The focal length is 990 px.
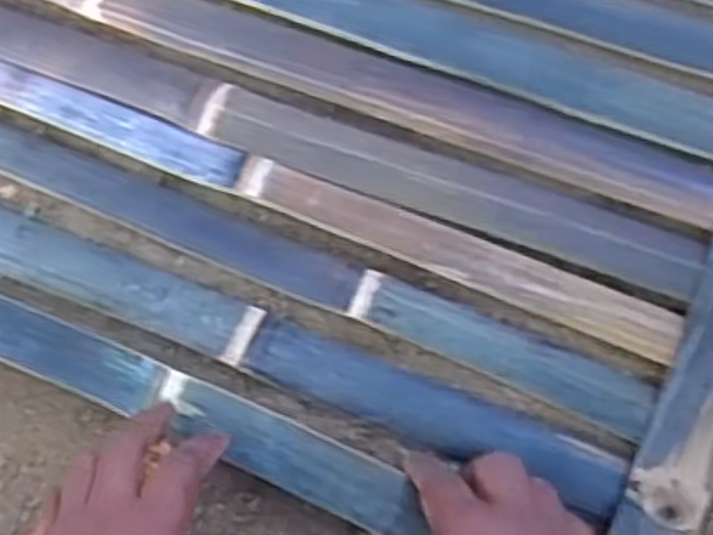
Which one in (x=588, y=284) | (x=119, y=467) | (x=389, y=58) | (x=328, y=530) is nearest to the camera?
(x=119, y=467)

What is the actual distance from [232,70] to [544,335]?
263mm

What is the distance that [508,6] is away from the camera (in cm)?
70.1

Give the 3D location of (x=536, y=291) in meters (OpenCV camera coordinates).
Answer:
(0.103, 0.014, 0.594)

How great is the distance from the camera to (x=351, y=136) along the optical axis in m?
0.633

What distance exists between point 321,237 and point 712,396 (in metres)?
0.239

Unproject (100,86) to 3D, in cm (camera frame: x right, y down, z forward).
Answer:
(-17.0, -12.1, 64.2)

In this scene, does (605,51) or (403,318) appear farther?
(605,51)

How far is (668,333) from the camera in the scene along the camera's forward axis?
0.584 metres

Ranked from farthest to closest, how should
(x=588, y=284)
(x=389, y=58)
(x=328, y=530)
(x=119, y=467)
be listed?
1. (x=389, y=58)
2. (x=588, y=284)
3. (x=328, y=530)
4. (x=119, y=467)

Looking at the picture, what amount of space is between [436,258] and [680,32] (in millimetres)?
246

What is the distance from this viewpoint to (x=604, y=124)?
2.151ft

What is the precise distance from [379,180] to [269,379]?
0.142 m

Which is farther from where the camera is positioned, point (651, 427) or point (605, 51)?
point (605, 51)

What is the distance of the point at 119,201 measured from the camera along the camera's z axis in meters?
0.623

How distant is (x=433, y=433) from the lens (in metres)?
0.551

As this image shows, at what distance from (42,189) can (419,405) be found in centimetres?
27.8

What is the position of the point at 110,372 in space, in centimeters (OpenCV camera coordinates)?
(-13.8, 5.9, 54.2)

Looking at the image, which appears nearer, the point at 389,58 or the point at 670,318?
the point at 670,318

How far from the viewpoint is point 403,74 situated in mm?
665

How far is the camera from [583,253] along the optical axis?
2.019 ft

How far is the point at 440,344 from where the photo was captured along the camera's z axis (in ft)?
1.914

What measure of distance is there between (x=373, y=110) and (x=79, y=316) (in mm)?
232
